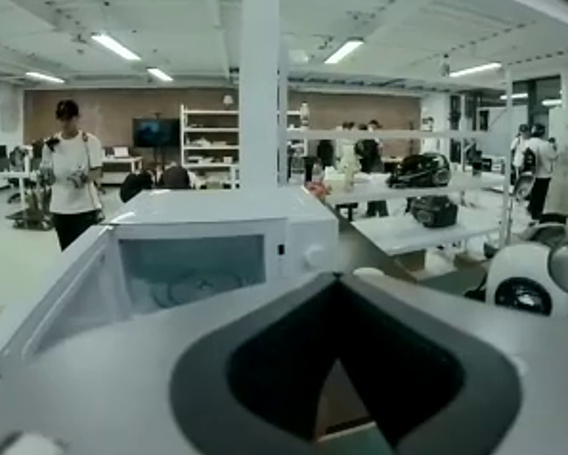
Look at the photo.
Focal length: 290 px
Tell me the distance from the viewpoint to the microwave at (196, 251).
0.72 m
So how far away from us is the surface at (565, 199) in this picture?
3.32 m
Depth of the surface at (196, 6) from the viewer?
2.50 m
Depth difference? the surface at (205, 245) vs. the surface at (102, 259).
0.25 m
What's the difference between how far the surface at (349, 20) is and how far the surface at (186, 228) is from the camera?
2.17 m
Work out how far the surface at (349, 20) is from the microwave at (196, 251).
3.27 m
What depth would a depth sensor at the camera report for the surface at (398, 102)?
4.96 m
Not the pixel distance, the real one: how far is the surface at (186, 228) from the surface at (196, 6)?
3.15 m
